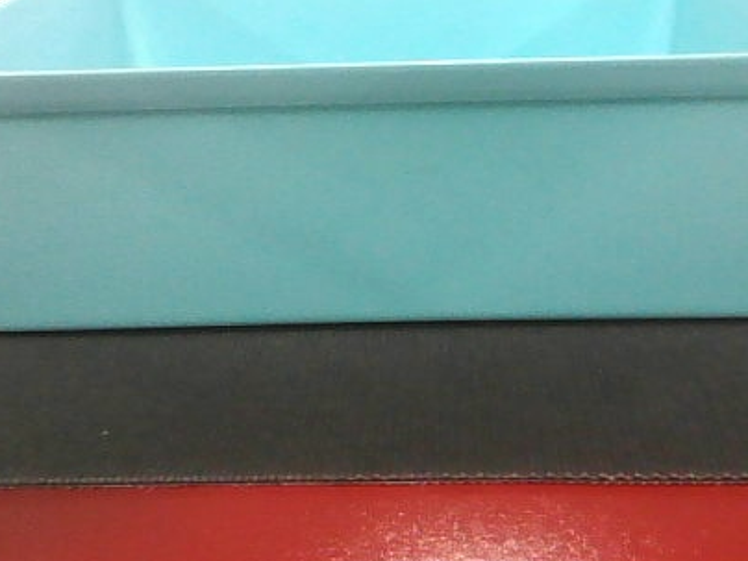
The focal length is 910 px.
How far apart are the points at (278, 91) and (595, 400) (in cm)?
14.0
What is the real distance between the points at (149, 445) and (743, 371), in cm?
19.2
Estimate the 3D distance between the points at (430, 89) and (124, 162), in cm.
10.4
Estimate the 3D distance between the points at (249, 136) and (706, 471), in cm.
17.2
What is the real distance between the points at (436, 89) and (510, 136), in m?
0.029
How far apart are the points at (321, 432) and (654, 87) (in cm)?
14.8
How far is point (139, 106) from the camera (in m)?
0.290
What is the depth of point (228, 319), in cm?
32.5
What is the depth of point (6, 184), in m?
0.303
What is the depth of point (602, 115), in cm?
29.1
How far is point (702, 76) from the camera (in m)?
0.282
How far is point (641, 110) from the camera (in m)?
0.290
